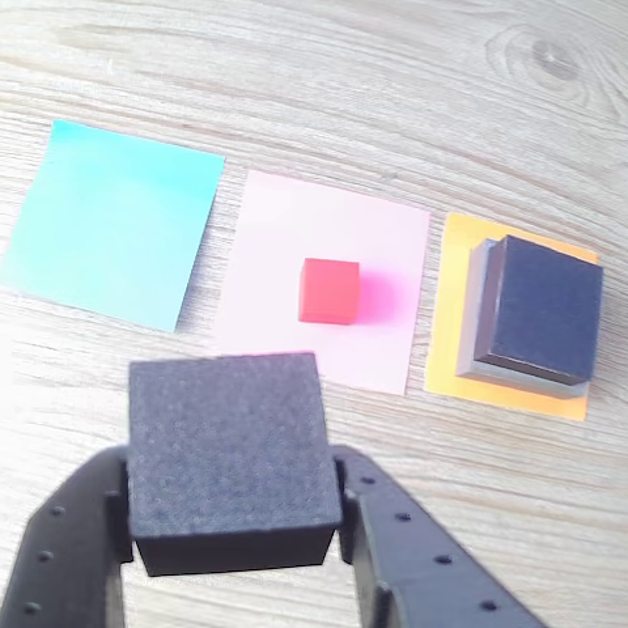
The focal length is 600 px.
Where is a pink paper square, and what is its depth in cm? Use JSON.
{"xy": [270, 242], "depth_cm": 32.8}
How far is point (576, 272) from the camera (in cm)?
27.8
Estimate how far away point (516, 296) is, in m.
0.274
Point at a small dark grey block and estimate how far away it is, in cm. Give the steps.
Pixel: (226, 459)
Endpoints: (130, 470), (331, 457)
Apparent size = √((331 - 130)² + (470 - 457)²) = 201 px
Real size ≈ 3.8 cm
Distance from the camera = focal length × real size / apparent size = 600 × 3.8 / 201 = 11.3 cm
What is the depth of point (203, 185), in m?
0.331
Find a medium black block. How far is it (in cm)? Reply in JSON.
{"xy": [540, 308], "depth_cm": 27.3}
